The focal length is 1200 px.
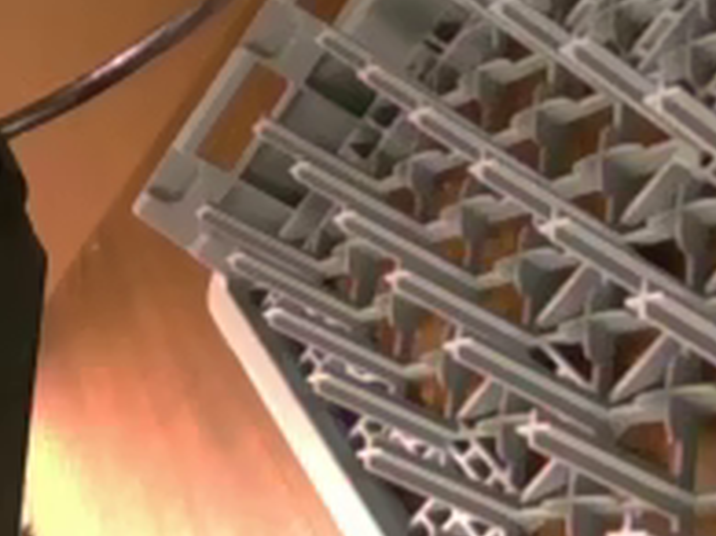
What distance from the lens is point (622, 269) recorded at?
0.509 metres

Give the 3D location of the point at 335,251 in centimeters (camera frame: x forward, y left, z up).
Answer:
(65.4, 1.4, 0.9)

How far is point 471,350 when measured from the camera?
46.6 centimetres

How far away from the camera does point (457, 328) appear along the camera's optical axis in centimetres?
57.2

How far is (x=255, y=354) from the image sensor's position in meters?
0.648

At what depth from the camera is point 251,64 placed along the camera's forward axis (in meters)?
0.660

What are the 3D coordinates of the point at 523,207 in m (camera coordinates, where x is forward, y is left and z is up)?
(0.556, -0.068, 0.026)

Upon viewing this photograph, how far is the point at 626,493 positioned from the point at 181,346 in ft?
1.183

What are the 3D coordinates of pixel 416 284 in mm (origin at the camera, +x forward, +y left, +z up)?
(506, -21, -7)

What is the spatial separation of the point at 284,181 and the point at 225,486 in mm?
176

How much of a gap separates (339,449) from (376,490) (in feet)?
0.099

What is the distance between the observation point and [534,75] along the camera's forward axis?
0.618m

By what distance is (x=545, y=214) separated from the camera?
55.1 centimetres

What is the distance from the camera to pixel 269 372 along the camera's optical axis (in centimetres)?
63.1

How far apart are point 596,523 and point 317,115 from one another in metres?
0.296

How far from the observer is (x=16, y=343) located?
0.475ft

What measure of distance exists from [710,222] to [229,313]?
0.277m

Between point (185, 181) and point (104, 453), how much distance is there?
0.216m
